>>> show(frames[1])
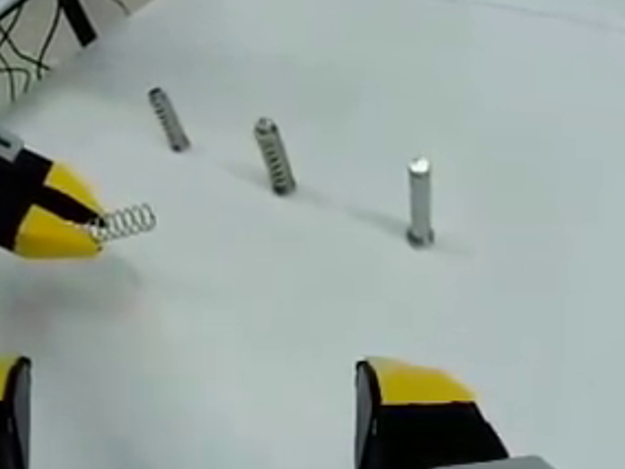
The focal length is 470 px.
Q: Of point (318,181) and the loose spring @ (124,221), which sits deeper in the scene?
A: Point (318,181).
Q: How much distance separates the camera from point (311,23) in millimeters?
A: 493 millimetres.
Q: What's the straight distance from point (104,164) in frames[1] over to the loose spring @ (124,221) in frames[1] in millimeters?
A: 169 millimetres.
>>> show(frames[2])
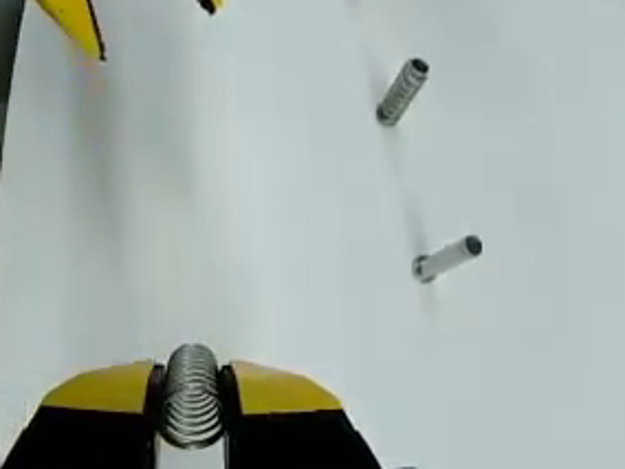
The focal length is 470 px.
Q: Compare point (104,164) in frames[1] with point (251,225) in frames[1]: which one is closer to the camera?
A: Point (251,225) in frames[1].
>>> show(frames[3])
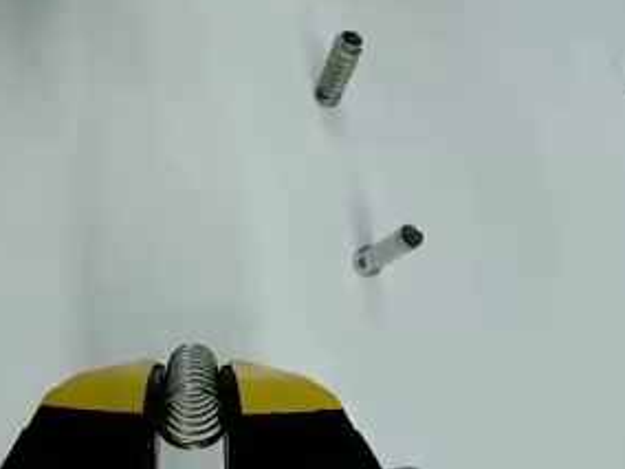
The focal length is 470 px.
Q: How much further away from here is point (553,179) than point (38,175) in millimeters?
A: 83 millimetres.
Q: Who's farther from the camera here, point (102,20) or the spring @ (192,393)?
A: Point (102,20).
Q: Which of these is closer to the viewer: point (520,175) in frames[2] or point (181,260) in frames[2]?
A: Point (181,260) in frames[2].
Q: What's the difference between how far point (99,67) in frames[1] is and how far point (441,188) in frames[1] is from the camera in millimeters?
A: 238 millimetres.
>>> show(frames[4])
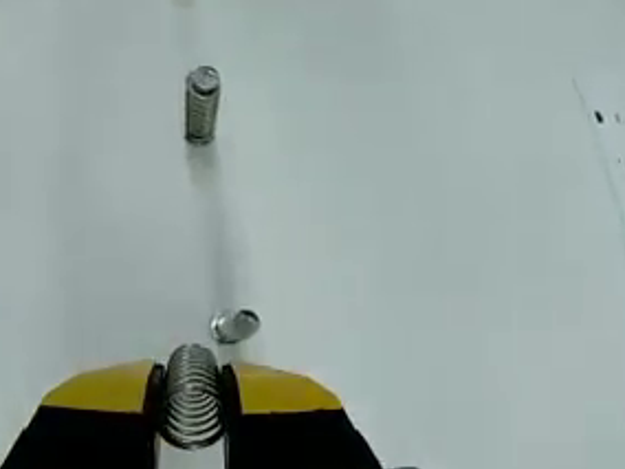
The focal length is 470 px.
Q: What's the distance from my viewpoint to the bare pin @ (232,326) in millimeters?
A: 174 millimetres.
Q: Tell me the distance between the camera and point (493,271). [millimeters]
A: 275 millimetres.
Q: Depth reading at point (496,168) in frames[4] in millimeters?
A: 294 millimetres.
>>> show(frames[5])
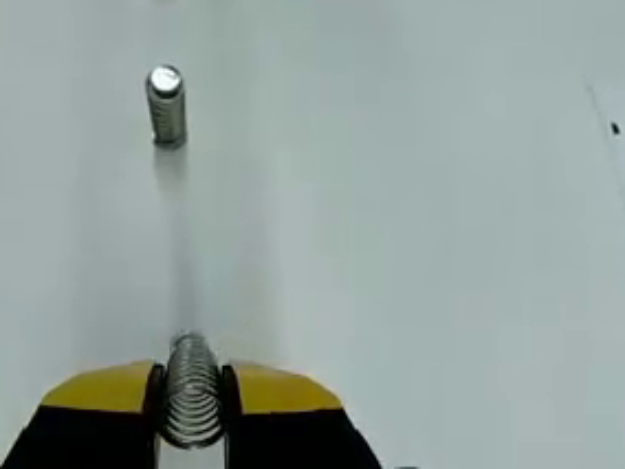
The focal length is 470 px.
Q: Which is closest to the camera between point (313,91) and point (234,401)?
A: Point (234,401).
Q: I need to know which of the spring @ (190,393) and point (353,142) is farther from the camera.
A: Point (353,142).
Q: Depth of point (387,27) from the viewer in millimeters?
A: 270 millimetres.
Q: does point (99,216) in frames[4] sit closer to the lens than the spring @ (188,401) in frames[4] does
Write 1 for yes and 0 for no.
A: 0
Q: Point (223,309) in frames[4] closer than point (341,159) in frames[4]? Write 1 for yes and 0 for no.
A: 1
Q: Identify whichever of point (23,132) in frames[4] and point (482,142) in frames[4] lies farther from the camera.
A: Point (482,142) in frames[4].
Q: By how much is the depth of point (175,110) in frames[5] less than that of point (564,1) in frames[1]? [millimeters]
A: 247 millimetres.
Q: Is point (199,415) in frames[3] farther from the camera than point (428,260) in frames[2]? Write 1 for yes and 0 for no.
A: 0
